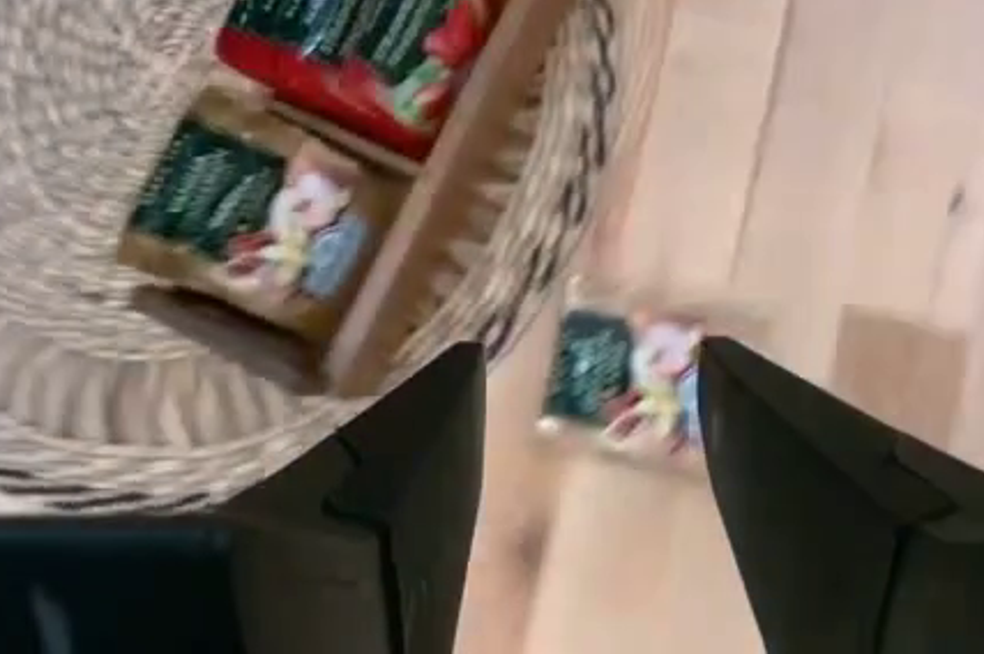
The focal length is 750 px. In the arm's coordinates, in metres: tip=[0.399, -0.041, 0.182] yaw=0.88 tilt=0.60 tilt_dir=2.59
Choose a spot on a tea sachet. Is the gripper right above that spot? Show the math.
Tea sachet: pixel (618, 378)
Spot straight below the gripper: (603, 413)
Offset right in the image ≈ 0.005 m
Offset up in the image ≈ 0.012 m
Image right, in the arm's axes = (cos(yaw), sin(yaw)) = (cos(0.88), sin(0.88)) = (0.637, 0.771)
Image up, in the arm's axes = (-sin(yaw), cos(yaw)) = (-0.771, 0.637)
Move = offset right * image right + offset up * image up = 0.005 * (0.637, 0.771) + 0.012 * (-0.771, 0.637) = (-0.006, 0.011) m
New position = tip + move = (0.399, -0.041) + (-0.006, 0.011) = (0.393, -0.030) m
Length of the move = sqrt((-0.006)^2 + 0.011^2) = 0.013 m
Lined up (within 0.02 m)? 0.013 < 0.02, so yes
